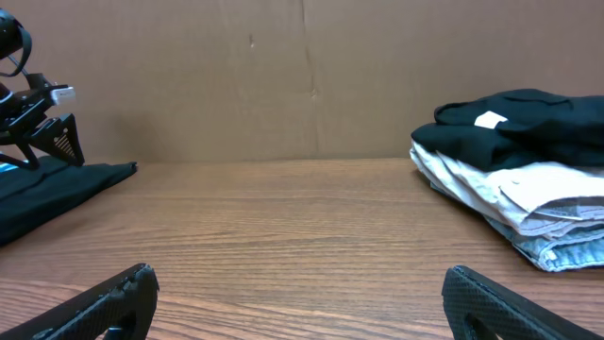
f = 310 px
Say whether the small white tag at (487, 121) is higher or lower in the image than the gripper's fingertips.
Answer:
higher
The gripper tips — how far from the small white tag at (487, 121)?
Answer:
around 38.7 centimeters
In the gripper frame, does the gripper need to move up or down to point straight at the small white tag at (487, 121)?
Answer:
down
